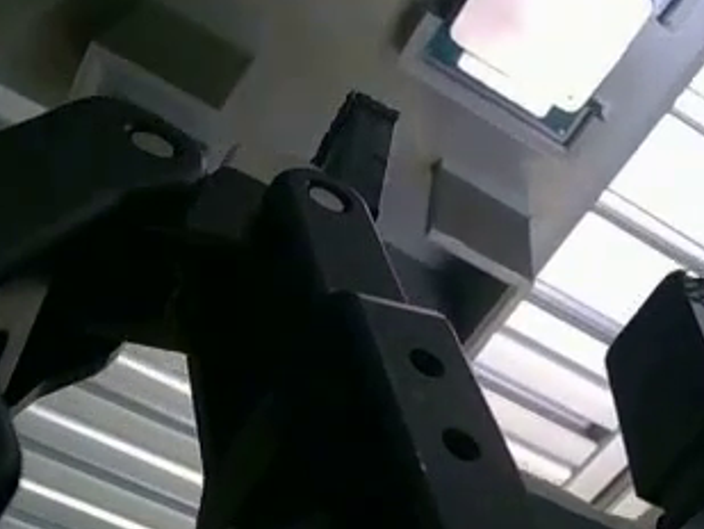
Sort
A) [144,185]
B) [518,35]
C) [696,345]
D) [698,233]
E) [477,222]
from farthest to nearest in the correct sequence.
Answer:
1. [698,233]
2. [477,222]
3. [518,35]
4. [696,345]
5. [144,185]

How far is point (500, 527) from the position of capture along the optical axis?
0.229 ft

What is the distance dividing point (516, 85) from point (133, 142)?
0.153 m

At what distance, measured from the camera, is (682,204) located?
0.894ft

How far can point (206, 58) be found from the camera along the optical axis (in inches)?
9.72

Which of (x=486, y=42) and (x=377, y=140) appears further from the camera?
(x=486, y=42)

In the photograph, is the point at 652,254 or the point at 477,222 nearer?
the point at 477,222

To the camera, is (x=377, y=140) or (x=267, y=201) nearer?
(x=267, y=201)

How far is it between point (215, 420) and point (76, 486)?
29.1 cm

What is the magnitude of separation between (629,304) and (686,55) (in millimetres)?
91

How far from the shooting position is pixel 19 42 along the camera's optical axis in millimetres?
266

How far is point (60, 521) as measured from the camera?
0.381 meters

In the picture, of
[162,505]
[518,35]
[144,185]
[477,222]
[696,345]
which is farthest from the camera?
[162,505]

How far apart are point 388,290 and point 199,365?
2.4 centimetres

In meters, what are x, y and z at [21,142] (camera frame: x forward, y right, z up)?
(0.097, -0.033, 0.012)

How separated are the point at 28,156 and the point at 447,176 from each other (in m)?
0.180

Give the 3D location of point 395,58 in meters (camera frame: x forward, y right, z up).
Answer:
(0.252, 0.013, 0.058)

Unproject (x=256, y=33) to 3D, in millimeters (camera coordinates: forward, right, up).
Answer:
(254, -25, 64)

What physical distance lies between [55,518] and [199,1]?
0.228 meters

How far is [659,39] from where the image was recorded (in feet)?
0.777

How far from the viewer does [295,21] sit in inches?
9.88

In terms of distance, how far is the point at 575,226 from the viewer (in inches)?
11.07

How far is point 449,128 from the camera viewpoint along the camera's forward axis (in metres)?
0.261
